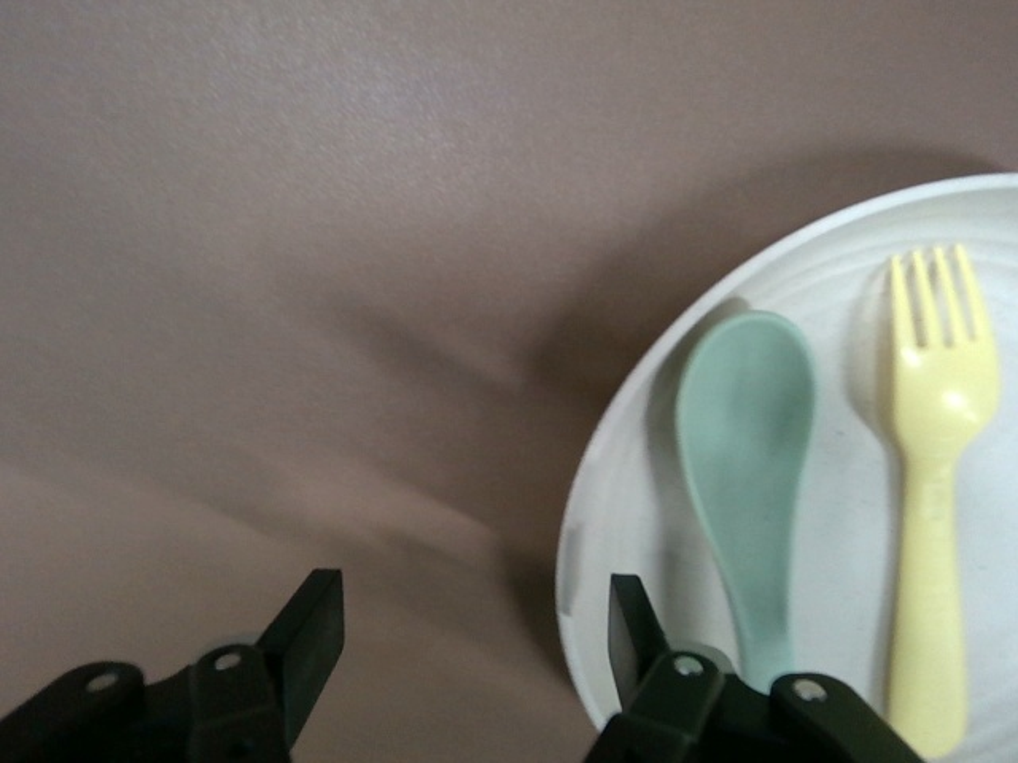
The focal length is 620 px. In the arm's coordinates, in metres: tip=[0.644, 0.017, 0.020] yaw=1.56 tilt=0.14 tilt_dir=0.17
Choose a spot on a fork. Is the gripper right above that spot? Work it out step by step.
Fork: pixel (945, 369)
Spot straight below the gripper: (477, 573)
Offset right in the picture: about 0.126 m
Offset up in the picture: about 0.063 m
Picture right, in the arm's axes = (cos(yaw), sin(yaw)) = (cos(1.56), sin(1.56)) = (0.011, 1.000)
Picture up, in the arm's axes = (-sin(yaw), cos(yaw)) = (-1.000, 0.011)
Move = offset right * picture right + offset up * picture up = 0.126 * (0.011, 1.000) + 0.063 * (-1.000, 0.011) = (-0.062, 0.127) m
New position = tip + move = (0.644, 0.017) + (-0.062, 0.127) = (0.582, 0.144) m
Distance to move = sqrt((-0.062)^2 + 0.127^2) = 0.141 m
Lined up (within 0.02 m)? 0.141 >= 0.02, so no
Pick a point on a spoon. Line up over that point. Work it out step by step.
Spoon: pixel (748, 390)
Spot straight below the gripper: (477, 573)
Offset right in the picture: about 0.075 m
Offset up in the picture: about 0.059 m
Picture right, in the arm's axes = (cos(yaw), sin(yaw)) = (cos(1.56), sin(1.56)) = (0.011, 1.000)
Picture up, in the arm's axes = (-sin(yaw), cos(yaw)) = (-1.000, 0.011)
Move = offset right * picture right + offset up * picture up = 0.075 * (0.011, 1.000) + 0.059 * (-1.000, 0.011) = (-0.058, 0.076) m
New position = tip + move = (0.644, 0.017) + (-0.058, 0.076) = (0.586, 0.093) m
Distance to move = sqrt((-0.058)^2 + 0.076^2) = 0.096 m
Lined up before the move (within 0.02 m)? 0.096 >= 0.02, so no
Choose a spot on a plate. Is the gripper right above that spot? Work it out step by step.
Plate: pixel (630, 517)
Spot straight below the gripper: (477, 573)
Offset right in the picture: about 0.046 m
Offset up in the picture: about 0.019 m
Picture right, in the arm's axes = (cos(yaw), sin(yaw)) = (cos(1.56), sin(1.56)) = (0.011, 1.000)
Picture up, in the arm's axes = (-sin(yaw), cos(yaw)) = (-1.000, 0.011)
Move = offset right * picture right + offset up * picture up = 0.046 * (0.011, 1.000) + 0.019 * (-1.000, 0.011) = (-0.018, 0.046) m
New position = tip + move = (0.644, 0.017) + (-0.018, 0.046) = (0.626, 0.063) m
Distance to move = sqrt((-0.018)^2 + 0.046^2) = 0.049 m
Lined up (within 0.02 m)? 0.049 >= 0.02, so no
